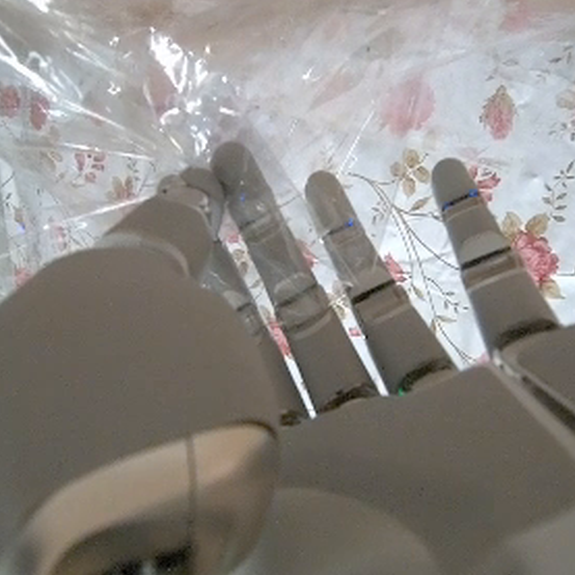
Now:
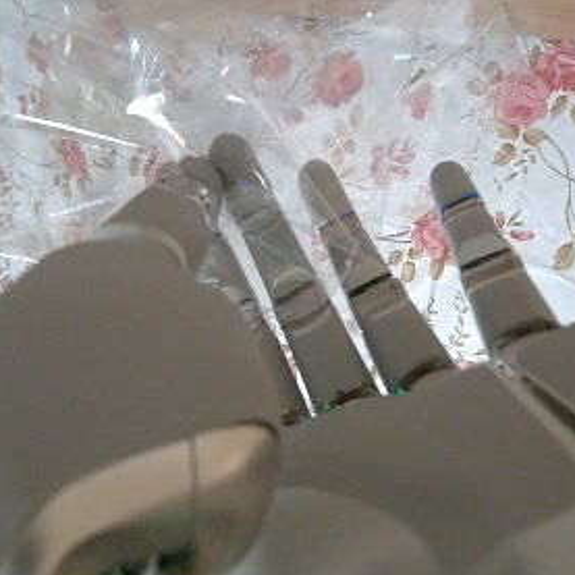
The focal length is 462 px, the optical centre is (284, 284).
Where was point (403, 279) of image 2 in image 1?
hidden
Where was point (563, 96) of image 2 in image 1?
out of view
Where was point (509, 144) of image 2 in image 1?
out of view
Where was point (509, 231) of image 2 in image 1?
out of view
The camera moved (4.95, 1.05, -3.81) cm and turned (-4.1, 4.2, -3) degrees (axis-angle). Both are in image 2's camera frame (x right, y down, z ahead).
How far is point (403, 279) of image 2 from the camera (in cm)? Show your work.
Match in image 1: hidden, so can't triangulate
Depth: about 59.7 cm
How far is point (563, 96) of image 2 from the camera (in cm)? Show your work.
Match in image 1: out of view, so can't triangulate
Depth: about 48.7 cm
